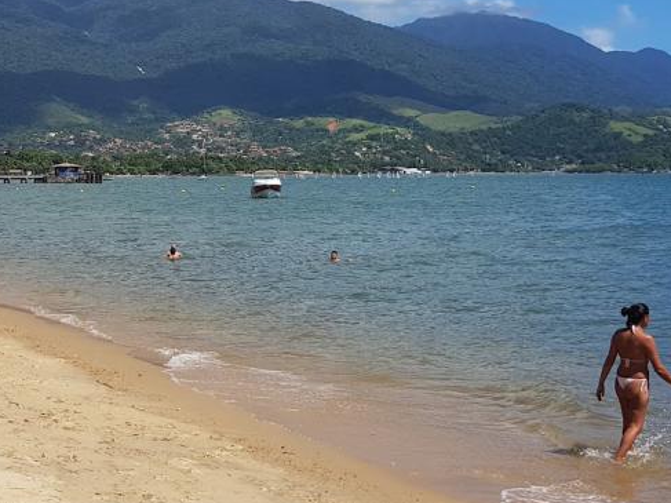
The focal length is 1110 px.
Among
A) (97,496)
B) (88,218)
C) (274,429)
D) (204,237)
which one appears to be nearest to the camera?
(97,496)

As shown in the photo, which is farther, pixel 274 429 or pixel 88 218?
pixel 88 218

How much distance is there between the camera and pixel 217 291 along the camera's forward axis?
1077 inches

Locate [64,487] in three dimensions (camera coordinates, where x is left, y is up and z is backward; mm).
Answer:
(2233, -1944, -8900)

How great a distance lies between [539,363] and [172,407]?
286 inches

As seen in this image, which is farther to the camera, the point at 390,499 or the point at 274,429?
the point at 274,429

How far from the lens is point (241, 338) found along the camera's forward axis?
20.0 m

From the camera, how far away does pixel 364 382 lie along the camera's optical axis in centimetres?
1623

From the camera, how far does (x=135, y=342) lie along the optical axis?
18986 millimetres

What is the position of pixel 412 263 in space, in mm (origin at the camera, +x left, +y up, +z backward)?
(-2457, -434, -37420)

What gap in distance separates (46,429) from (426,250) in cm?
3351

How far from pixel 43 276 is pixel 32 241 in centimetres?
1420

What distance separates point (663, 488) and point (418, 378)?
568 cm

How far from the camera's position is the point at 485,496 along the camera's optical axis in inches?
418

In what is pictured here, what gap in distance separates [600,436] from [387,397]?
291 cm

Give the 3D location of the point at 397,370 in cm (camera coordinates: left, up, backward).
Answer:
(-92, -183, -1730)

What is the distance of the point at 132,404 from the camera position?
43.4 feet

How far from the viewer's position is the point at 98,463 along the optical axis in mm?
9935

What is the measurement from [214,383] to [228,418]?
230cm

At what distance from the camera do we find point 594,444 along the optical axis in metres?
13.0

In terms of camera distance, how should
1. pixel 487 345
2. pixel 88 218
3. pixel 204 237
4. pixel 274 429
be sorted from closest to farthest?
pixel 274 429, pixel 487 345, pixel 204 237, pixel 88 218

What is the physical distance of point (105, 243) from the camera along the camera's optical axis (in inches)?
1718
